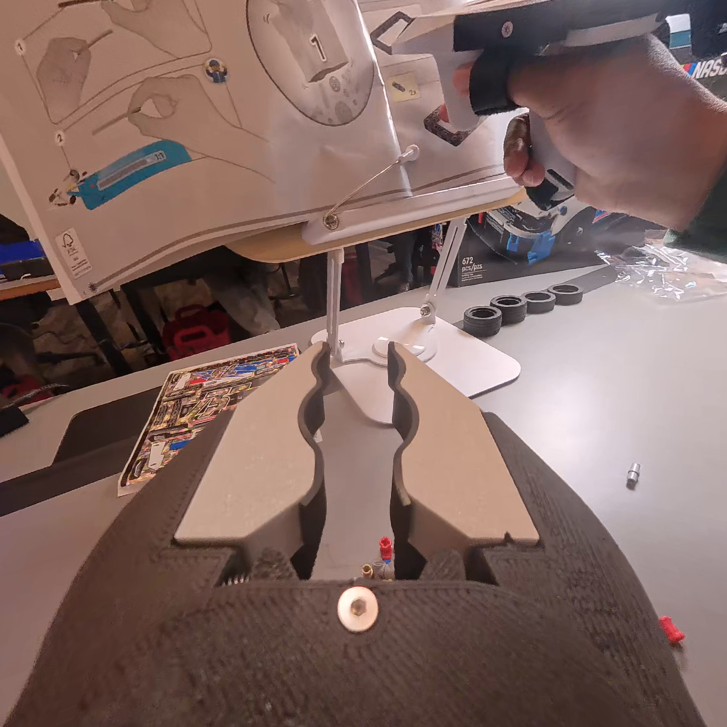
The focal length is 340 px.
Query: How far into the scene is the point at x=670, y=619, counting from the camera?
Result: 14.8 centimetres
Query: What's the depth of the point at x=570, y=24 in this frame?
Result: 16.4 centimetres
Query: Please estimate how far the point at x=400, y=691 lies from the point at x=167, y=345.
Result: 192.0 centimetres
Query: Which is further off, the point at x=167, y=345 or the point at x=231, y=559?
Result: the point at x=167, y=345
